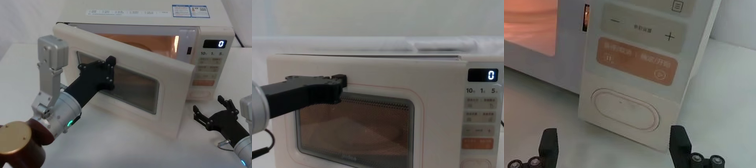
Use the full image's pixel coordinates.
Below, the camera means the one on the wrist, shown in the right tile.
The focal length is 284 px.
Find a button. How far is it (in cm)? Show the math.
Location: (626, 110)
Edge pixels: (592, 97), (658, 122)
Span in pixels = √((658 - 592)² + (122 - 97)²) = 71 px
Actual span ≈ 5.6 cm
Depth = focal length · actual span / span in pixels = 284 · 5.6 / 71 = 22.4 cm
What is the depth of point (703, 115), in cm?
29.8
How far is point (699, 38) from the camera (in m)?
0.179
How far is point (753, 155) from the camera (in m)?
0.256
